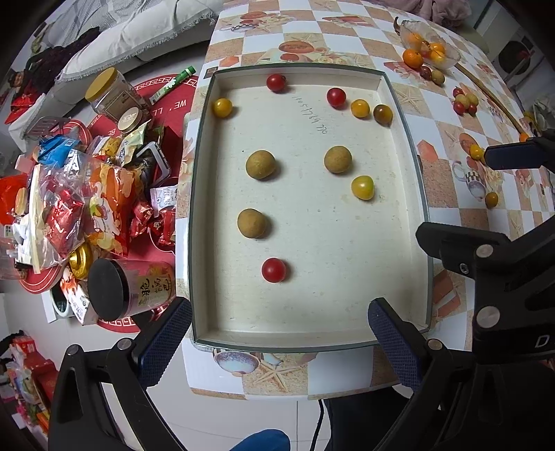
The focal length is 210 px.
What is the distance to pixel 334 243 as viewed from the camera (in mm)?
190

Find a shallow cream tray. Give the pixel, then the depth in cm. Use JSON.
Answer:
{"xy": [312, 305], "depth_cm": 18.5}

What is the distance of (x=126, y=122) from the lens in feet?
1.213

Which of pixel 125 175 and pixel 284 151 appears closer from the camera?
pixel 284 151

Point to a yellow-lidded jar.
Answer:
(111, 93)

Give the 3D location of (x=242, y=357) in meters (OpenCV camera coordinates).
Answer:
(-0.036, 0.116, 0.182)

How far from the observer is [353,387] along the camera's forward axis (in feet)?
0.559

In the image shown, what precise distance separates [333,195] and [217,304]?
0.496ft

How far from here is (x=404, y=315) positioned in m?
0.178

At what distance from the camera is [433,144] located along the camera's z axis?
0.201 metres

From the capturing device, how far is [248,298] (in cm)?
18.9

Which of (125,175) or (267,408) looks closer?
(125,175)

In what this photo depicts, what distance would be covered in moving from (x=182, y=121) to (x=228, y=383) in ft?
1.769

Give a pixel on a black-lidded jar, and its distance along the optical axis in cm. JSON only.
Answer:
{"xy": [128, 295], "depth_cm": 23.9}

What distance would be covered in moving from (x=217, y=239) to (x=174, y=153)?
30.9 cm

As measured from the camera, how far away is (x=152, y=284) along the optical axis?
1.009ft

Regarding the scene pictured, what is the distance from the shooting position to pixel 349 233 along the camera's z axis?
190 millimetres

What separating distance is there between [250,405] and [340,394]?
0.687m

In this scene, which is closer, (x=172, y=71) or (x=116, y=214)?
(x=116, y=214)

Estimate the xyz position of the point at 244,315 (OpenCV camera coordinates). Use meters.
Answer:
(-0.033, 0.073, 0.188)
